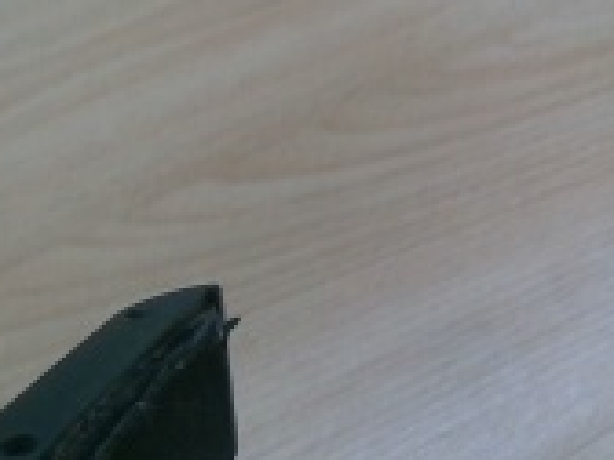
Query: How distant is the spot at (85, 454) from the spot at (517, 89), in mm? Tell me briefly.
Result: From the spot at (517, 89) to the spot at (85, 454) it is 161 millimeters.
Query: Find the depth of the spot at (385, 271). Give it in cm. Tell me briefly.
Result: Relative to the camera, the spot at (385, 271) sits at a depth of 18.6 centimeters.
